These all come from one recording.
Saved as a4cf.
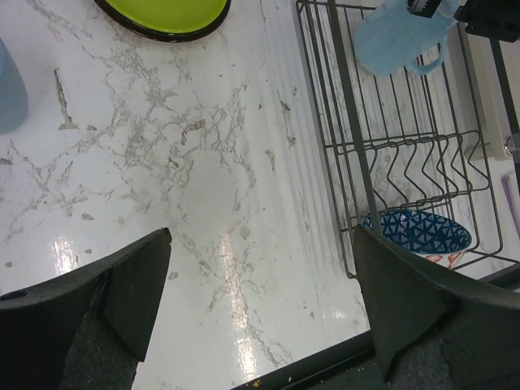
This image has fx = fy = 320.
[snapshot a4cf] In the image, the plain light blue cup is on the left.
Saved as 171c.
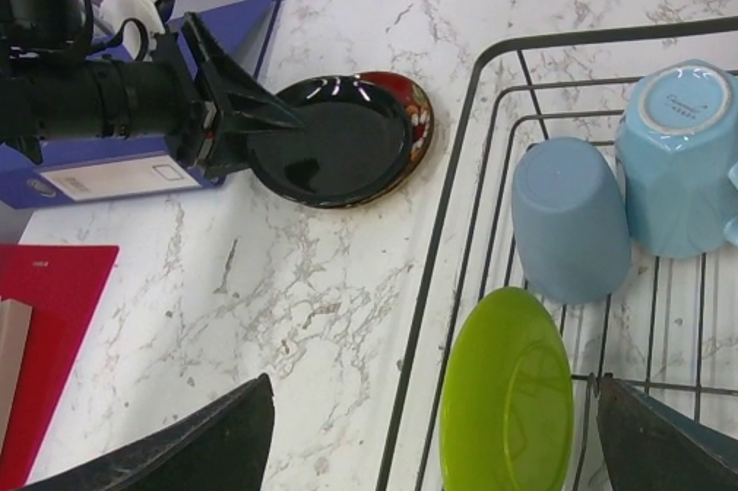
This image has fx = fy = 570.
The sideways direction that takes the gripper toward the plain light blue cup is right.
